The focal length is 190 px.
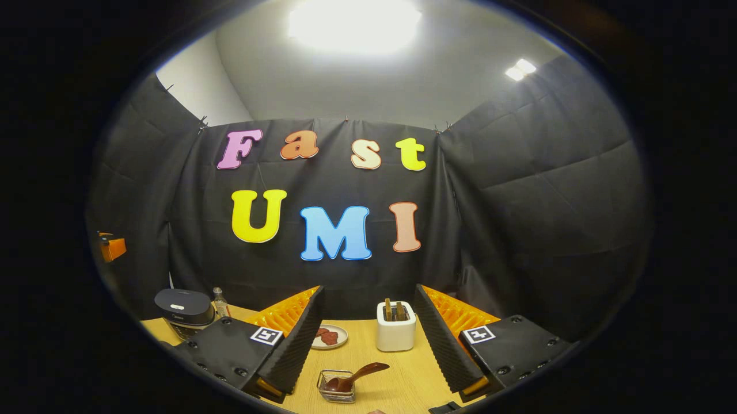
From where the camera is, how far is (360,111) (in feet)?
8.66

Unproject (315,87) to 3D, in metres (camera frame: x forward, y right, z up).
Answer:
(2.081, -0.816, 2.060)

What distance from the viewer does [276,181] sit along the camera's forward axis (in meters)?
0.98

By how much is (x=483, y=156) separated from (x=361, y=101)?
2318mm

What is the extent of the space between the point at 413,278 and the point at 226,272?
3.593ft

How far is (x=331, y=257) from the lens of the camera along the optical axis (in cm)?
93.5

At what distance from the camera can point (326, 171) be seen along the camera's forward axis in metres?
1.08

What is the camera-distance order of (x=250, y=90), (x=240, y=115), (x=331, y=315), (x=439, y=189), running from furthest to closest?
(x=240, y=115), (x=250, y=90), (x=439, y=189), (x=331, y=315)

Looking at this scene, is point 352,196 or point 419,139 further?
point 419,139

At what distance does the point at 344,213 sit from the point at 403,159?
0.61m

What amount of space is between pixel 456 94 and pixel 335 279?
297.8cm

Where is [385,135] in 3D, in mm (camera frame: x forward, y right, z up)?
(1296, 116, 633)

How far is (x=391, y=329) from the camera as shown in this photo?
16.44 inches

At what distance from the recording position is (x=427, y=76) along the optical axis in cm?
176.2

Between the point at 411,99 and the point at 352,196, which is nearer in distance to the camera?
the point at 352,196

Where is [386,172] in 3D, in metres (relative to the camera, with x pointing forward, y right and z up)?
(1.182, 0.104, 0.277)

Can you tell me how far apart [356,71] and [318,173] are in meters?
1.99

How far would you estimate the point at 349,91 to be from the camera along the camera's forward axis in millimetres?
2183

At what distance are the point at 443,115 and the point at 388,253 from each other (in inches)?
108.57

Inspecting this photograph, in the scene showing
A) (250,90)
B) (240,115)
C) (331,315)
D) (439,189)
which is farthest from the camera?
(240,115)

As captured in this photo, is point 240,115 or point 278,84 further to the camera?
point 240,115

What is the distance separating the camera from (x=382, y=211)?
3.559 feet

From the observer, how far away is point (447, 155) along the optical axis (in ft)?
4.16
